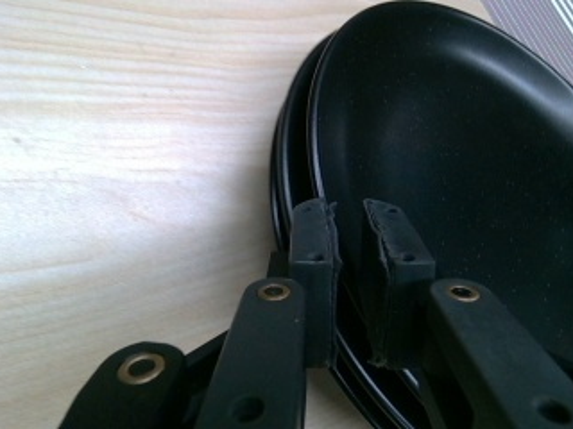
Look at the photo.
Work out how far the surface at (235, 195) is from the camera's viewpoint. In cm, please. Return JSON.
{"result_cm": 16}
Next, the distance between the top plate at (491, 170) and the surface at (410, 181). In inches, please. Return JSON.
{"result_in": 2}
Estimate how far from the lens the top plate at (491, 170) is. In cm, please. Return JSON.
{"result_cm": 20}
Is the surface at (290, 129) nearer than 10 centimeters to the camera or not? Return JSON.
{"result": false}
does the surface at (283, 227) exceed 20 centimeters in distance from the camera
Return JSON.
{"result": false}
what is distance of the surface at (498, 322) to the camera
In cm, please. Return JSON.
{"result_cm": 6}
